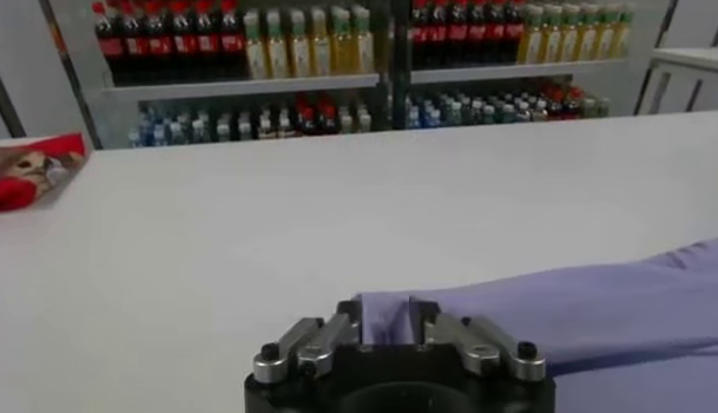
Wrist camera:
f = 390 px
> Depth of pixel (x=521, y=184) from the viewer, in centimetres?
Approximately 46.7 centimetres.
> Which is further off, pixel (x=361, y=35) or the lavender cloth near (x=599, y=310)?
It's pixel (x=361, y=35).
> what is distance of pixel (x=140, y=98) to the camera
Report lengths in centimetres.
125.7 centimetres or so.
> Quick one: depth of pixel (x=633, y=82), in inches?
Depth: 59.1 inches.
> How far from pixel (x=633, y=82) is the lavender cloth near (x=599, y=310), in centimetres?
I'd say 162.0 centimetres.
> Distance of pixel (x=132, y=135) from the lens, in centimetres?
Approximately 133.2 centimetres.
